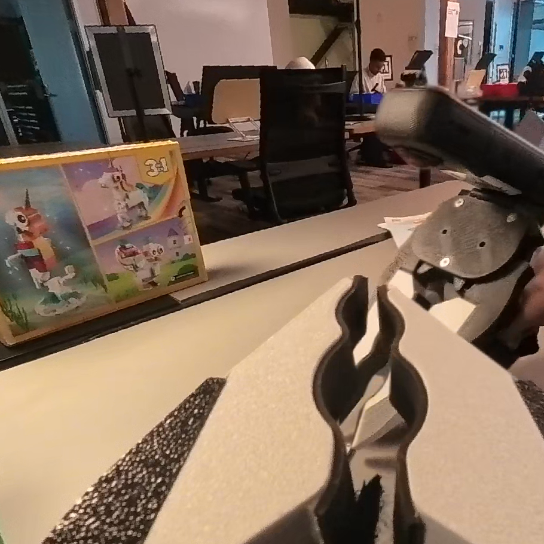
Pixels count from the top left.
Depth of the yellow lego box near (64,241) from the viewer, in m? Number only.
0.465
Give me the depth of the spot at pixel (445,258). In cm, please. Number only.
26.0
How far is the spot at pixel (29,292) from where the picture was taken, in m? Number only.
0.454
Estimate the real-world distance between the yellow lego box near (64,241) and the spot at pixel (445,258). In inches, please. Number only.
13.2
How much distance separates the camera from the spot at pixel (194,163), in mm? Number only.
2850
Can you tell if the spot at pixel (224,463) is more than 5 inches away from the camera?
Nope
